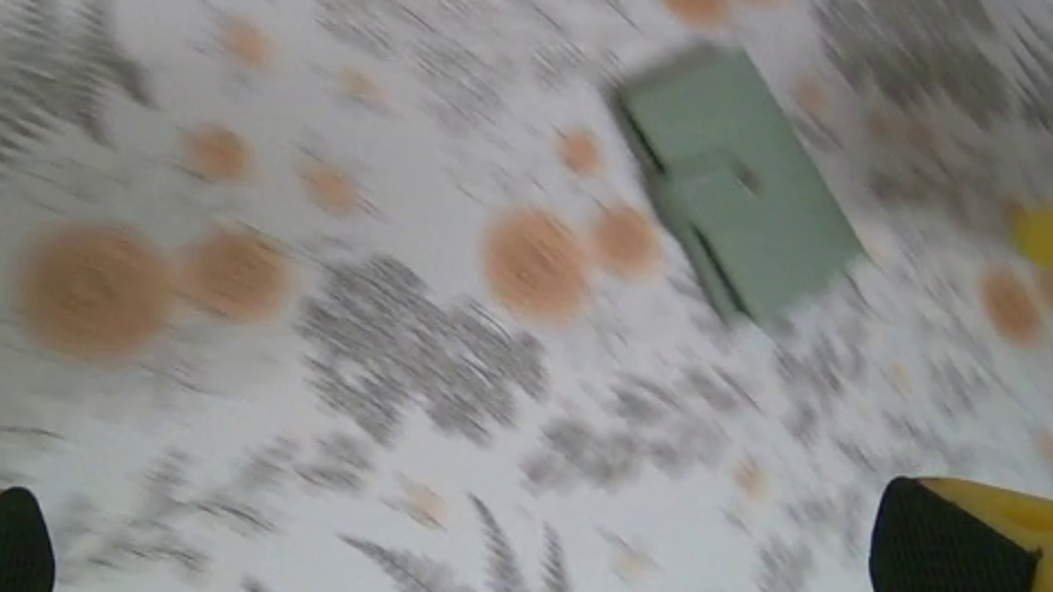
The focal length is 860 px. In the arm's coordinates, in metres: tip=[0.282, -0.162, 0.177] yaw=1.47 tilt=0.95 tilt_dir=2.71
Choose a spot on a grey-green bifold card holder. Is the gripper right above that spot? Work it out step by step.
Grey-green bifold card holder: pixel (738, 191)
Where the gripper would land: (208, 570)
Offset right in the image ~ 0.200 m
Offset up in the image ~ 0.145 m
Image right, in the arm's axes = (cos(yaw), sin(yaw)) = (cos(1.47), sin(1.47)) = (0.101, 0.995)
Image up, in the arm's axes = (-sin(yaw), cos(yaw)) = (-0.995, 0.101)
Move = offset right * image right + offset up * image up = 0.200 * (0.101, 0.995) + 0.145 * (-0.995, 0.101) = (-0.124, 0.214) m
Goal = tip + move = (0.282, -0.162) + (-0.124, 0.214) = (0.158, 0.052) m
Distance to move = sqrt((-0.124)**2 + 0.214**2) = 0.247 m
Lined up (within 0.02 m)? 0.247 >= 0.02, so no
